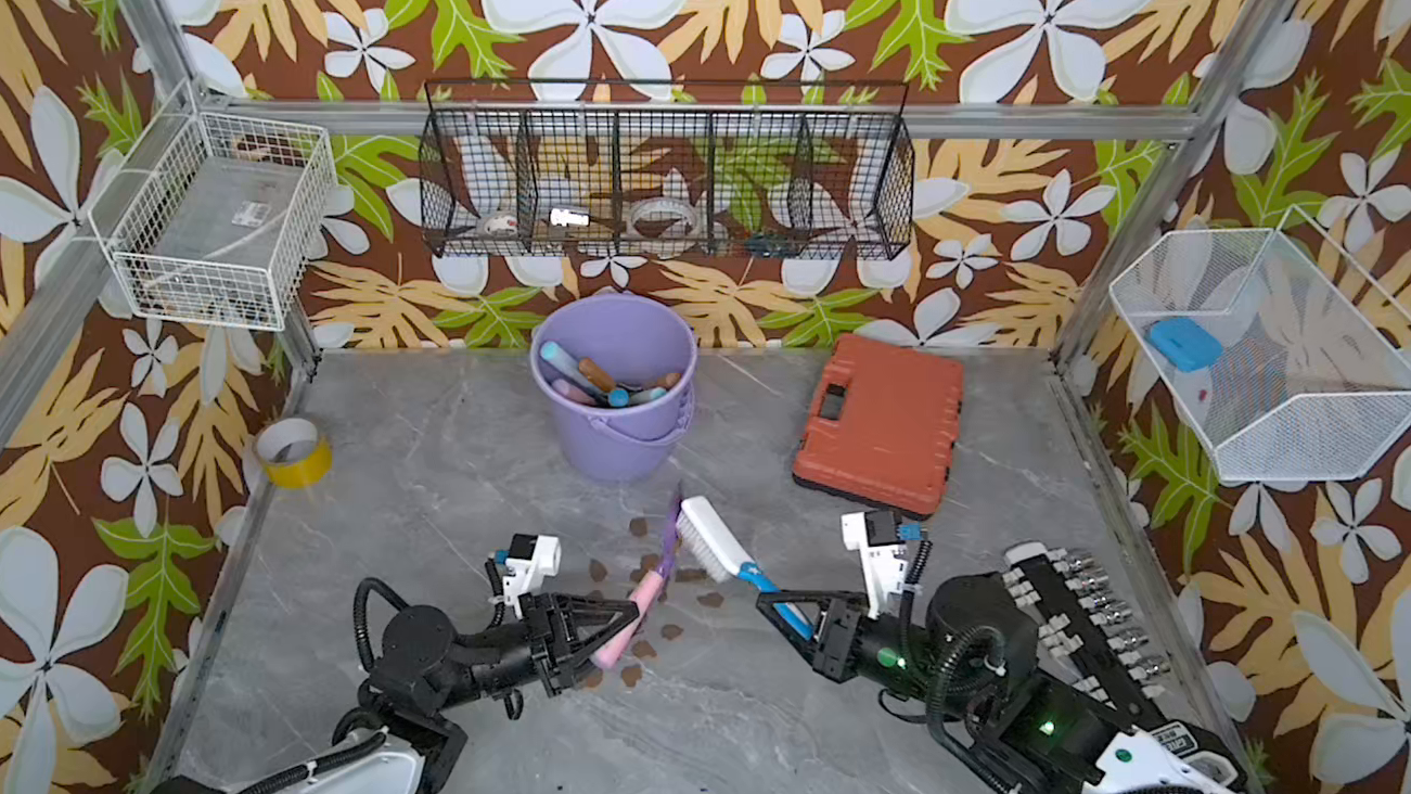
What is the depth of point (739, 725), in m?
0.88
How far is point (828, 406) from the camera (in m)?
1.13
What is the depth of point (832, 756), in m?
0.86
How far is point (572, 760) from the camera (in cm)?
85.1
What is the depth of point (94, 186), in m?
0.79
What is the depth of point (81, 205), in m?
0.77
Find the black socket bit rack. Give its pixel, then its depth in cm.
(1069, 589), 96.6 cm
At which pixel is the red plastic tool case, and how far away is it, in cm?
(880, 427), 106.5 cm
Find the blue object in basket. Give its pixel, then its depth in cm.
(1184, 342), 86.8 cm
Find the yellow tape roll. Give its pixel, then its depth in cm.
(292, 452), 111.4 cm
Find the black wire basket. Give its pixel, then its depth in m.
(555, 167), 0.984 m
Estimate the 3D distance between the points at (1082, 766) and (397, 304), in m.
1.03
